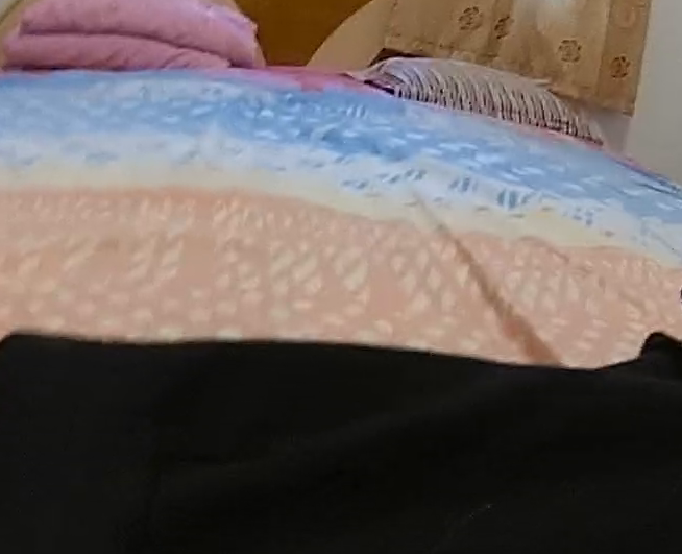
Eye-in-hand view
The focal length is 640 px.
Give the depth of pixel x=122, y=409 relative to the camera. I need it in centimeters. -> 16.0
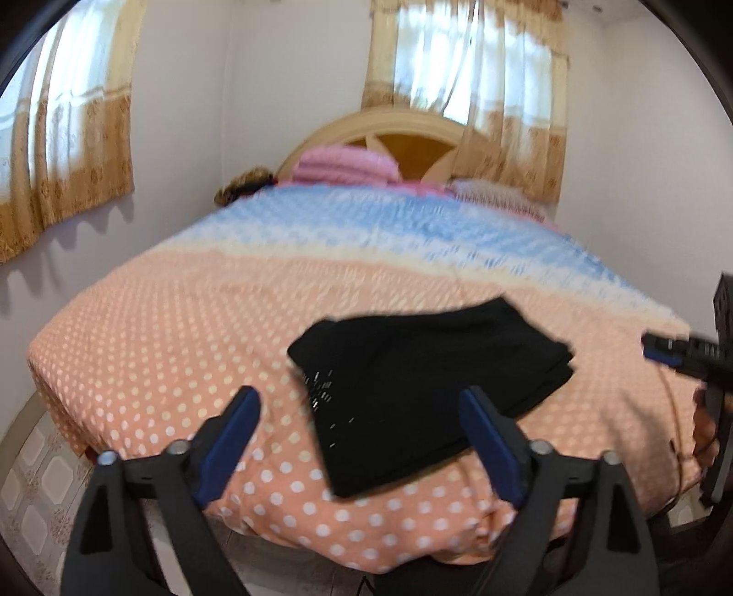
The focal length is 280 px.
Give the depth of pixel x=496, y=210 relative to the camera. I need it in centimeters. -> 131.4
